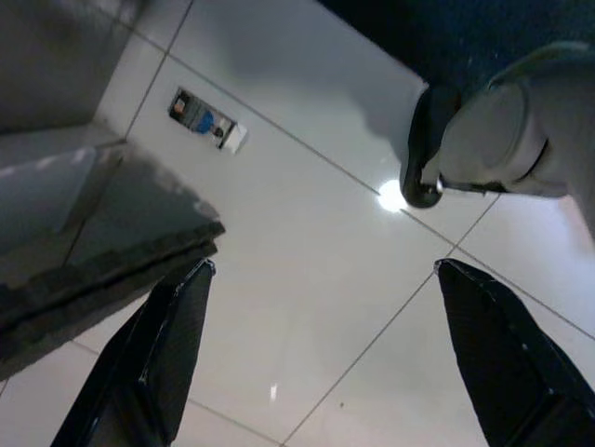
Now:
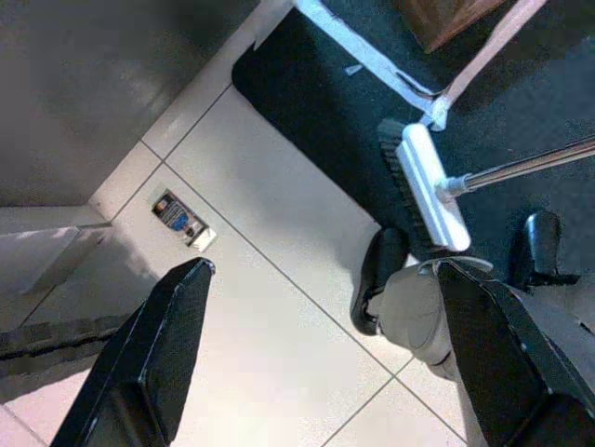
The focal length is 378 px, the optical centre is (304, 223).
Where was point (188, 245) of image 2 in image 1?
[219, 147]
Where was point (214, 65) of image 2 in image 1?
out of view
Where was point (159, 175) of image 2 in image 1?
[166, 71]
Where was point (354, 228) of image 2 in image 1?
[398, 94]
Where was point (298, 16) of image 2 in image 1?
out of view
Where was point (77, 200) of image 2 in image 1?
[81, 118]
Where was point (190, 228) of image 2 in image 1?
[217, 128]
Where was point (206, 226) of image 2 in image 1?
[235, 122]
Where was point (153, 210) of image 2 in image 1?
[171, 115]
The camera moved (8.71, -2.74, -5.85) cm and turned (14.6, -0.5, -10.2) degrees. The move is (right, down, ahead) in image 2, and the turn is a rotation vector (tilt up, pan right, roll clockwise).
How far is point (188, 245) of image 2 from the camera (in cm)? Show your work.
In image 1: (219, 147)
Lens distortion: small
Corrected for the turn = (219, 147) rotated by (-14.6, 0.5, 10.2) degrees = (230, 231)
Parallax in x = 230 - 188 = 42 px
Pixels from centre = 230 - 304 = -74 px
Depth = (focal length * move right - pixels from centre * move ahead) / parallax = (378 * 8.71 - (-74) * (-5.85)) / 42 = (3292.38 - 432.9) / 42 = 2859.48 / 42 = 68.1 cm
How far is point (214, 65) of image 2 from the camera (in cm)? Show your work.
In image 1: out of view, so can't triangulate
Estimated depth ~ 67.5 cm
